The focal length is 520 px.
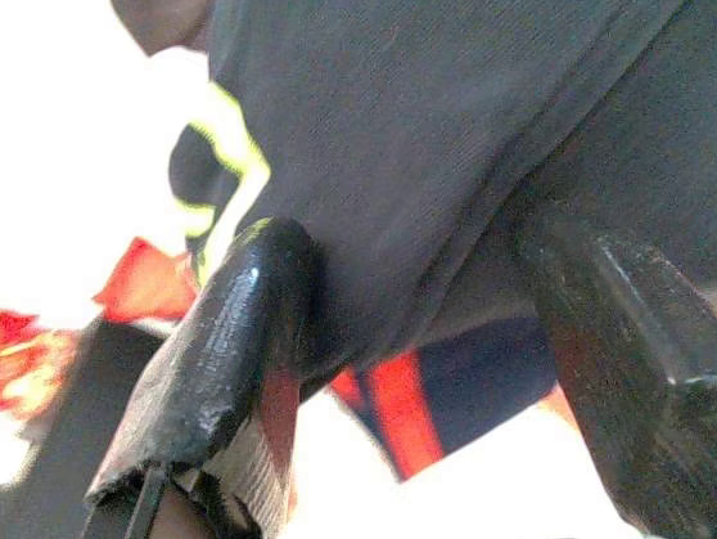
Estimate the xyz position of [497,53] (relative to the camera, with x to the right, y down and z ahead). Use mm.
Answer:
(23, -35, 84)

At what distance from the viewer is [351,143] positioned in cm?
10.2

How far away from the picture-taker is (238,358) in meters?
0.060

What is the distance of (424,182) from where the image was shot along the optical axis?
0.090 meters

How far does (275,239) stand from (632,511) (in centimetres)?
6.2

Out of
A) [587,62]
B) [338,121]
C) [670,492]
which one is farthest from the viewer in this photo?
[338,121]

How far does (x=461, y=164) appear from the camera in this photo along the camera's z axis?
86mm

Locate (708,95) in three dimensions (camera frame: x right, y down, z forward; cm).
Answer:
(6.0, -3.0, 8.8)

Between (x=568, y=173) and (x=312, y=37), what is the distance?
5.8cm

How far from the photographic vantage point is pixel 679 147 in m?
0.092

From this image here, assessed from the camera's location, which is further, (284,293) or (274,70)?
(274,70)

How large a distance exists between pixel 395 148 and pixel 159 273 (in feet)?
2.761

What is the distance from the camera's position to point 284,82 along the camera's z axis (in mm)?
116

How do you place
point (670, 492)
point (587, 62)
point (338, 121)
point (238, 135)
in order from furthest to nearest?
point (238, 135)
point (338, 121)
point (587, 62)
point (670, 492)

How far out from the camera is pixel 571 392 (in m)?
0.079

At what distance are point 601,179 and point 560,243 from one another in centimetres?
2.3

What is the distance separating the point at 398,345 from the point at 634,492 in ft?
0.156

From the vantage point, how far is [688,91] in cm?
8.6

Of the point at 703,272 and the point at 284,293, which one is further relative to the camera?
the point at 703,272

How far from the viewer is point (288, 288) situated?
0.249ft

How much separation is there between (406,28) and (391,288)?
0.047 meters

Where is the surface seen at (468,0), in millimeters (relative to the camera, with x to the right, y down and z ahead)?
(18, -45, 86)

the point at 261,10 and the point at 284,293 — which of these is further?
the point at 261,10
